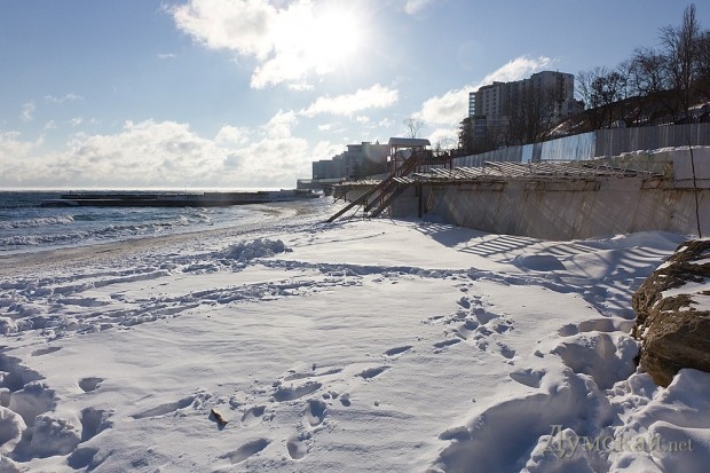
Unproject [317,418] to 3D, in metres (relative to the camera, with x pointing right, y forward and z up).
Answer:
(-0.27, 3.25, -1.33)

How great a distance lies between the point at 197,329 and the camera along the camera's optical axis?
213 inches

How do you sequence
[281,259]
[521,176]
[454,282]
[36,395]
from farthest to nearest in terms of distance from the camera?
[521,176] > [281,259] > [454,282] > [36,395]

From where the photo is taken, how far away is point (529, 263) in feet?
28.7

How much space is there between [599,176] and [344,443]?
34.7 ft

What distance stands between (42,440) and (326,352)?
2.36 m

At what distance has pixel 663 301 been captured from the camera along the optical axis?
4.17m

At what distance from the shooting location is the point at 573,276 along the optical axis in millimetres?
7719

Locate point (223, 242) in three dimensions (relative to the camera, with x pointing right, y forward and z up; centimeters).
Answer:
(-462, 1571, -20)

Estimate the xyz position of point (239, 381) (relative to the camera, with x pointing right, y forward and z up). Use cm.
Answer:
(-100, 390, -127)

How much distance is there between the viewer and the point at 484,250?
1135cm

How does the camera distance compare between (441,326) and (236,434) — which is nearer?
(236,434)

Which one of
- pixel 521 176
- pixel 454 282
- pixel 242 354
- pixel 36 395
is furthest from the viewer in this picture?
pixel 521 176

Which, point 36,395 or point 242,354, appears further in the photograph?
point 242,354

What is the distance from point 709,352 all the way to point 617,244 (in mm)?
6673

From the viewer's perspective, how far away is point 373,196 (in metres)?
32.5

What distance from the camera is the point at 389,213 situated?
73.9 ft

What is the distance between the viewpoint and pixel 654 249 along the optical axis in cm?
852

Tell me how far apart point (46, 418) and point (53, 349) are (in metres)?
1.84

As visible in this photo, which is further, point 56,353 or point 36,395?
point 56,353

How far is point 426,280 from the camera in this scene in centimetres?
789

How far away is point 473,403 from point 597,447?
2.73 ft

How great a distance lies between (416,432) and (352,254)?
26.4 ft
